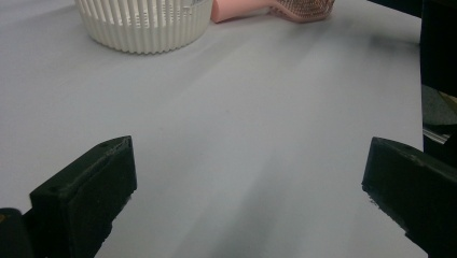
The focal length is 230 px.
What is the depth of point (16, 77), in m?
0.20
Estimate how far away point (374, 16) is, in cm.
42.7
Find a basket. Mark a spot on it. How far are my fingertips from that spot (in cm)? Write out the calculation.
Where the fingertips would meet: at (248, 144), depth ~ 11.4 cm
Basket: at (137, 26), depth ~ 21.4 cm
Ahead = object depth - fingertip depth = 21.4 - 11.4 = 10.0 cm
Right of the fingertips ~ -9.4 cm
Down from the fingertips ~ -10.2 cm
Distance = sqrt(ahead**2 + right**2 + down**2) = sqrt(10.0**2 + (-9.4)**2 + (-10.2)**2) = 17.1 cm
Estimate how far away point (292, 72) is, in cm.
27.0
